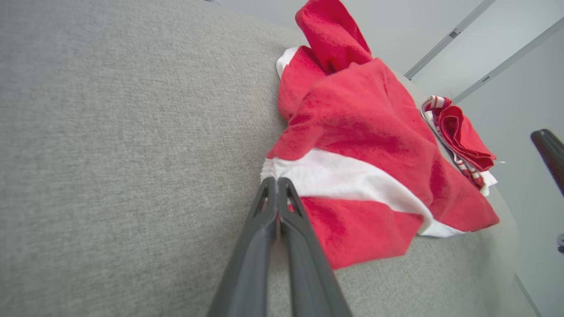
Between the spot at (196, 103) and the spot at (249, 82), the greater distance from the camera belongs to the spot at (249, 82).
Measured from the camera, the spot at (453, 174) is 7.7 inches away.
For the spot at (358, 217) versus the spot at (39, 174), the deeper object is the spot at (358, 217).
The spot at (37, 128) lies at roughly 3.7 inches from the camera.
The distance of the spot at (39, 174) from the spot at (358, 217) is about 6.0 inches.
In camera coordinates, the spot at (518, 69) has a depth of 33.9 inches.
